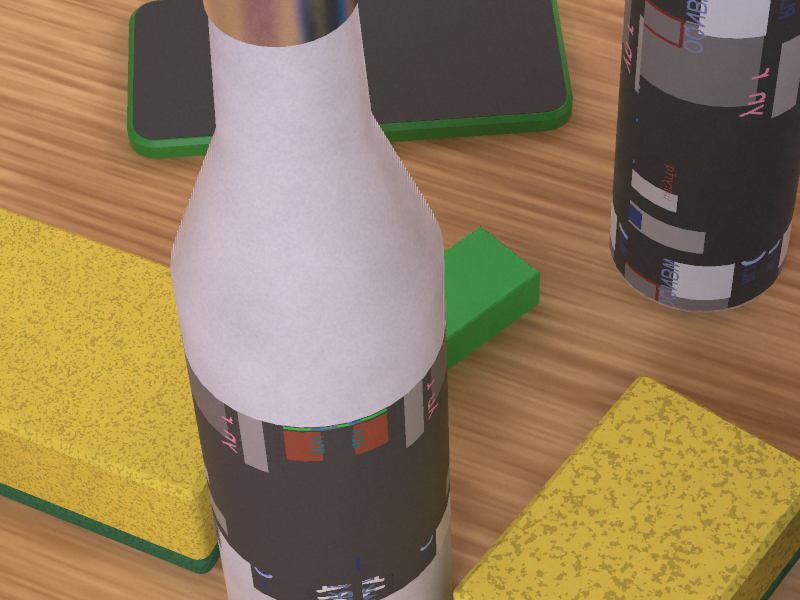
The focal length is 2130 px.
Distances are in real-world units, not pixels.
How far would I have to move to get from the spot at 446,222 to the spot at 621,504 in a straight line? Use a full sentence.
The segment joining the spot at 446,222 and the spot at 621,504 has a length of 0.141 m.
does the spot at 799,356 exceed 1 m in distance from the camera
No.
I want to know how far the spot at 205,198 is from the spot at 565,366. Reply in plain English.
Straight-line distance, the spot at 205,198 to the spot at 565,366: 0.202 m.
Tell me how far into the scene the spot at 565,366 sits, measured from the camera. Use a full sentence.
The z-distance from the camera to the spot at 565,366 is 0.617 m.
Given the spot at 621,504 and the spot at 366,376, return the one closer to the camera. Use a full sentence.
When the spot at 621,504 and the spot at 366,376 are compared by distance to the camera, the closer is the spot at 366,376.
How far is the spot at 446,222 from me, looking through this camera? Use a full sentence.
The spot at 446,222 sits 0.655 m from the camera.
Can you tell how far the spot at 654,464 is from the camera? Use a full sentence.
The spot at 654,464 is at a depth of 0.552 m.
